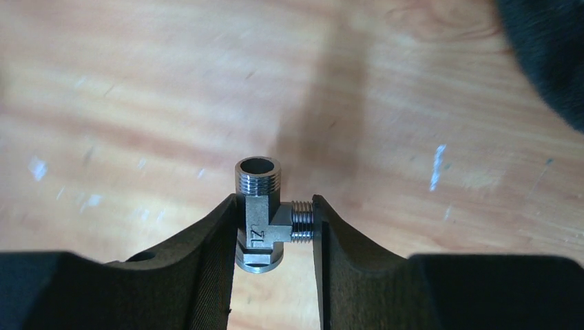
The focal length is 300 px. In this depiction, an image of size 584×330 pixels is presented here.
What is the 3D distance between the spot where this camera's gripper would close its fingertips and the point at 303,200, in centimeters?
3.0

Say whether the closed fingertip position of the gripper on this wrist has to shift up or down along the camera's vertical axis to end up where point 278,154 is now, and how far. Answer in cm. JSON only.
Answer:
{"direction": "up", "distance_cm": 2.4}

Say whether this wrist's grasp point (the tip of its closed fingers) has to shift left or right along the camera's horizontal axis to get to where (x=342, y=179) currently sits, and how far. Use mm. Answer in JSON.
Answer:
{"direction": "right", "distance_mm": 36}

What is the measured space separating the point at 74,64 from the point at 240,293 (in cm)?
18.2

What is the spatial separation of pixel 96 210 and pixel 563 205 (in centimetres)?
28.3

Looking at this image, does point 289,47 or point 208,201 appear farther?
point 208,201

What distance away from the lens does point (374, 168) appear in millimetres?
159

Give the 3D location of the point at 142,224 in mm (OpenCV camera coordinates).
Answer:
(-102, 43, 206)

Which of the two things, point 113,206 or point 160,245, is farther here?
point 113,206

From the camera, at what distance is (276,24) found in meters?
0.136

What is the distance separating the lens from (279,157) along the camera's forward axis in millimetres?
165

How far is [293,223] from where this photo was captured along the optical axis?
132 millimetres

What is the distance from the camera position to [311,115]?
0.152m

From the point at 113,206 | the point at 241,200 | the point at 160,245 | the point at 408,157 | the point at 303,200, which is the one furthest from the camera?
the point at 113,206

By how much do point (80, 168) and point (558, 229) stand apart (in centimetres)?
28.5

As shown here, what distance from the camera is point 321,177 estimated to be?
0.547ft

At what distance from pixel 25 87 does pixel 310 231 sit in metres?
0.185

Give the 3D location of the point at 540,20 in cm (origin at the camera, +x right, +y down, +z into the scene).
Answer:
(8.8, -5.0, 10.2)

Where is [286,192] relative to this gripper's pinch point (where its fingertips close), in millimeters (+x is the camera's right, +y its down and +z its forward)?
(4, -3, 26)

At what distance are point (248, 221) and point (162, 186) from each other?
0.086m

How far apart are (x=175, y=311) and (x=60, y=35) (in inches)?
6.57

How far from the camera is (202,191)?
18.4 cm

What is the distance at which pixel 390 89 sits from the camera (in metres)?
0.140

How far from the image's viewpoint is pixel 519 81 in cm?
12.9

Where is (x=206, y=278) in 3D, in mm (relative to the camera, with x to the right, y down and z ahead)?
(-23, 32, 81)

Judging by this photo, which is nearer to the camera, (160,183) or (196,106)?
(196,106)

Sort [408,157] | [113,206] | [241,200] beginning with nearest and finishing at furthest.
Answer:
[241,200]
[408,157]
[113,206]
